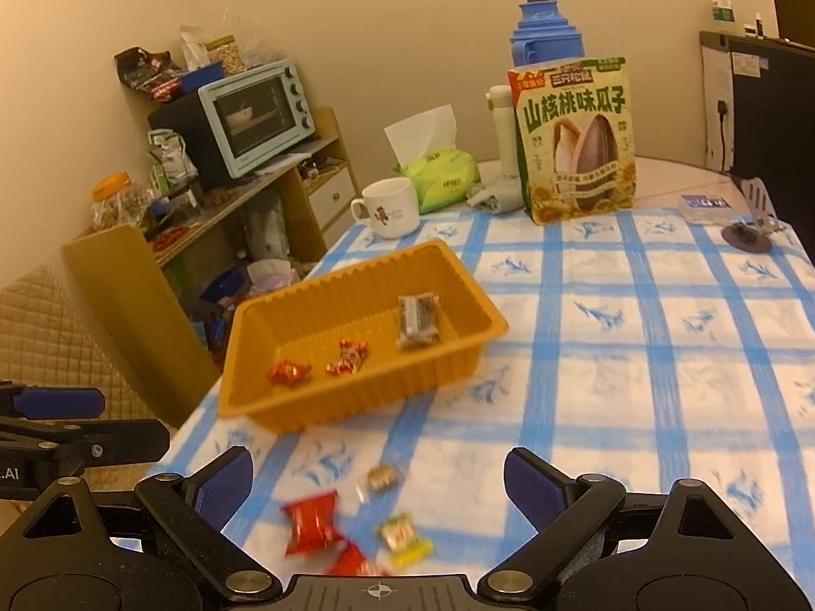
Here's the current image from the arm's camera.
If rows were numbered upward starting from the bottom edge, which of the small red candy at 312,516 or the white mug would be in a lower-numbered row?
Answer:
the small red candy
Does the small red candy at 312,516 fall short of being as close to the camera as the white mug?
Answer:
no
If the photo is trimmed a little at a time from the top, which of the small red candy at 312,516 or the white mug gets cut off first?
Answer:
the white mug
